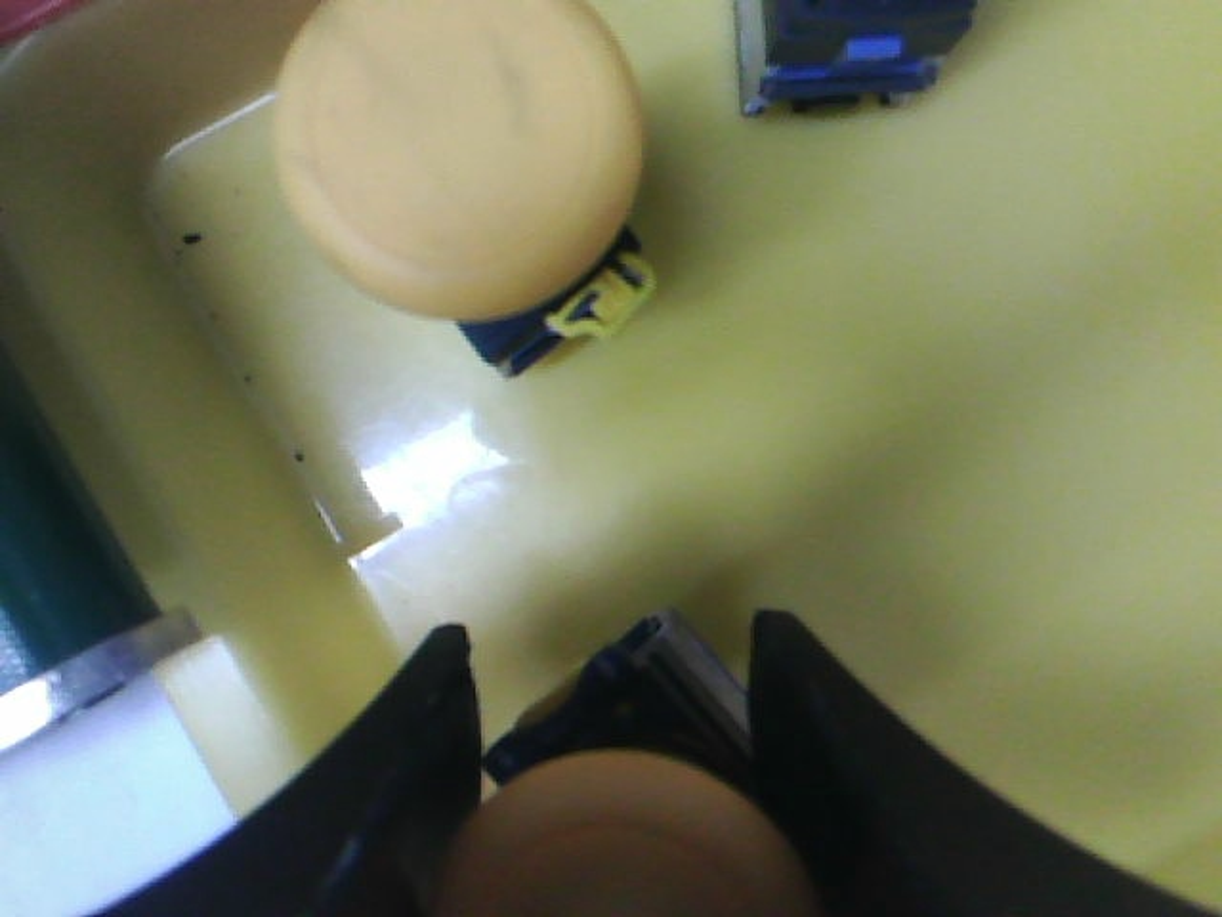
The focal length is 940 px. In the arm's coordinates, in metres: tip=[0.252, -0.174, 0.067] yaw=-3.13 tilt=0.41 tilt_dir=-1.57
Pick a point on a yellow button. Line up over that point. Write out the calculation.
Yellow button: pixel (461, 138)
Spot straight below the gripper: (628, 694)
Error right in the picture ~ -0.015 m
Error up in the picture ~ 0.061 m
Picture right, in the arm's axes = (cos(yaw), sin(yaw)) = (cos(-3.13), sin(-3.13)) = (-1.000, -0.012)
Picture up, in the arm's axes = (-sin(yaw), cos(yaw)) = (0.012, -1.000)
Move = error right * picture right + error up * picture up = -0.015 * (-1.000, -0.012) + 0.061 * (0.012, -1.000) = (0.016, -0.061) m
Goal = tip + move = (0.252, -0.174) + (0.016, -0.061) = (0.268, -0.235) m
Distance to move = sqrt(0.016**2 + (-0.061)**2) = 0.063 m
Lined up before the move (within 0.02 m)? 0.063 >= 0.02, so no
